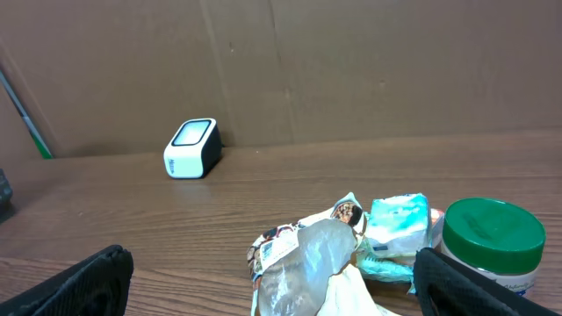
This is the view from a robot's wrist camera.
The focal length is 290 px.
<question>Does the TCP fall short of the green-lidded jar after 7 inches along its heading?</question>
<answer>nope</answer>
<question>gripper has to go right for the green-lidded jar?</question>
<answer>yep</answer>
